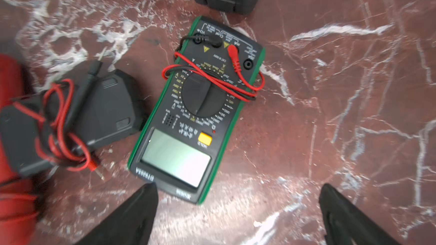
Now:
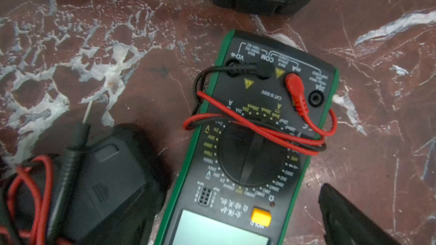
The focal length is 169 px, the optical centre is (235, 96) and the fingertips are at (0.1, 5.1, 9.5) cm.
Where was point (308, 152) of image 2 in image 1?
[240, 97]
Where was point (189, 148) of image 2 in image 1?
[164, 87]
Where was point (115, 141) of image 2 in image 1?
[116, 77]
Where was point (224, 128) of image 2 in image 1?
[187, 76]
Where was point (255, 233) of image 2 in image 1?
[201, 151]
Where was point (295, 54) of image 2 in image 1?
[237, 35]
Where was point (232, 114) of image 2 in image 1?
[193, 65]
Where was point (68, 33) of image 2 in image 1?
[95, 8]
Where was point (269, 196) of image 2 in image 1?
[212, 125]
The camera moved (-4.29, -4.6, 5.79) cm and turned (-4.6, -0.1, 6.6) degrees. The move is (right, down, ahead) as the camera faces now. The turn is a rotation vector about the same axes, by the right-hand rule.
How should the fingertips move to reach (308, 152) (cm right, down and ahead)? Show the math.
In image 1: (240, 97)
Lens distortion: small
Without the rotation = (240, 97) rotated by (4.6, 0.1, -6.6) degrees = (240, 83)
Parallax in y = 83 - 152 = -69 px
Pixels from centre = 83 - 96 = -13 px
Depth = (focal length * move down - pixels from centre * move ahead) / parallax = (169 * (-4.6) - (-13) * 5.79) / (-69) = (-777.4 - (-75.27)) / (-69) = -702.13 / (-69) = 10.2 cm
Right of the camera: about 4.4 cm
Down from the camera: about 3.2 cm
From the fingertips = (right, down, depth) - fingertips = (4.4, 3.2, 10.2) - (0.1, 5.1, 9.5) = (4.3, -1.9, 0.7) cm
Between the fingers? maybe
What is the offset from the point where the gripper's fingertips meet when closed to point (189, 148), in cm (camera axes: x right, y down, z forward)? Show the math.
In image 1: (164, 87)
Lens distortion: small
Without the rotation = (164, 87) rotated by (4.6, 0.1, -6.6) degrees = (163, 82)
Parallax in y = 82 - 148 = -66 px
Pixels from centre = 82 - 96 = -14 px
Depth = (focal length * move down - pixels from centre * move ahead) / parallax = (169 * (-4.6) - (-14) * 5.79) / (-66) = (-777.4 - (-81.06)) / (-66) = -696.34 / (-66) = 10.6 cm
Right of the camera: about -2.9 cm
Down from the camera: about 3.0 cm
From the fingertips = (right, down, depth) - fingertips = (-2.9, 3.0, 10.6) - (0.1, 5.1, 9.5) = (-3.0, -2.1, 1.1) cm
Between the fingers? no
